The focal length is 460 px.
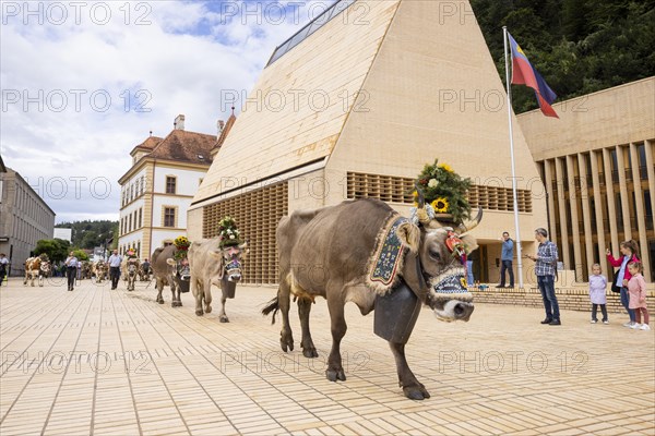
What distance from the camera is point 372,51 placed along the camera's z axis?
841 inches

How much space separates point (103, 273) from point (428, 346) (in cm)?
3545

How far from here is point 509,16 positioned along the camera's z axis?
149 ft

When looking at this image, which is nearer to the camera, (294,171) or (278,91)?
(294,171)

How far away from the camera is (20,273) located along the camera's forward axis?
66.1 meters

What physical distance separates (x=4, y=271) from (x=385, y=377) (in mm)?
31432

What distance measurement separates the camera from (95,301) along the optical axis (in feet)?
50.5

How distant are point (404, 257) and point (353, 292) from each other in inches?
27.3

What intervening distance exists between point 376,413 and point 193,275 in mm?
8461

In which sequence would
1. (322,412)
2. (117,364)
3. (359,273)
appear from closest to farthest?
(322,412) < (359,273) < (117,364)

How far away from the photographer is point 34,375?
4.85 meters

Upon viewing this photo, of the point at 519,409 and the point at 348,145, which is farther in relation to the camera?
the point at 348,145

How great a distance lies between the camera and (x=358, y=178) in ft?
65.3

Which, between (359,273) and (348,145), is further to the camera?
(348,145)

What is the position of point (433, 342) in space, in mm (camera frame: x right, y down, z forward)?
(1654, 1943, 7102)

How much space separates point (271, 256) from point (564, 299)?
43.4ft

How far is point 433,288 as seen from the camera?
3.84 meters

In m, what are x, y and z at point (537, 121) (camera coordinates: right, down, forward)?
(15.62, -7.18, 33.97)

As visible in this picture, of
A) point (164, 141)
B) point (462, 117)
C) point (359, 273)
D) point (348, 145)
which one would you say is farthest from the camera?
point (164, 141)

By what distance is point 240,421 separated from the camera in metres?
3.40

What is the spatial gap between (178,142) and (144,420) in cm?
5252

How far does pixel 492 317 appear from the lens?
10828mm

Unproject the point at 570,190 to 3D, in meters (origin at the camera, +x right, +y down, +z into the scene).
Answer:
(18.09, -2.07, 34.03)
